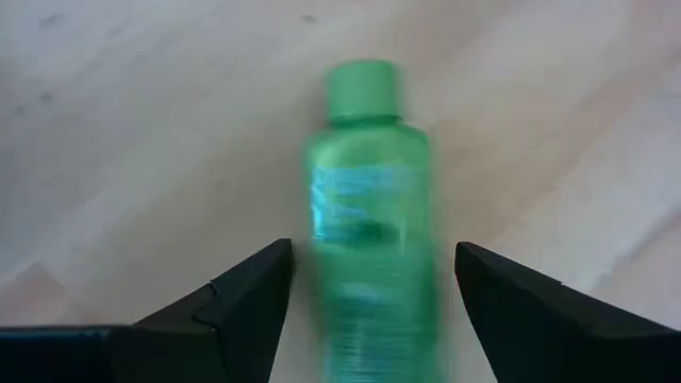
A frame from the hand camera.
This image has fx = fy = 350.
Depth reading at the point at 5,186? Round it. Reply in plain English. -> The estimated depth of the point at 5,186 from the camera is 4 in.
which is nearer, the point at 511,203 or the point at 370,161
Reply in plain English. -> Looking at the point at 511,203 and the point at 370,161, the camera sits closer to the point at 370,161.
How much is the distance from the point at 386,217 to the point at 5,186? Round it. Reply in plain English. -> The distance from the point at 386,217 to the point at 5,186 is 5 in.
